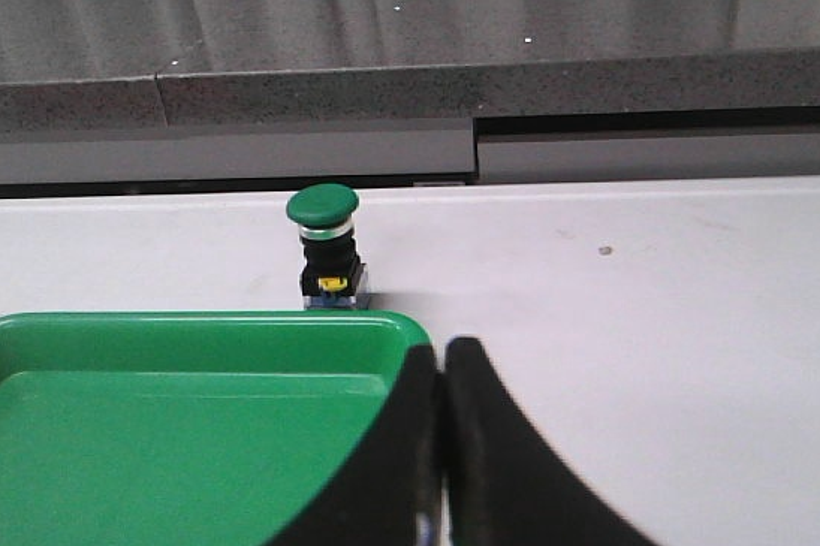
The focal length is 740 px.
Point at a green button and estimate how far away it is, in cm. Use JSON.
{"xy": [323, 205], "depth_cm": 38.3}
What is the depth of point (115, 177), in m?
0.580
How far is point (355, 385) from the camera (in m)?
0.374
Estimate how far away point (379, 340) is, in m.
0.375
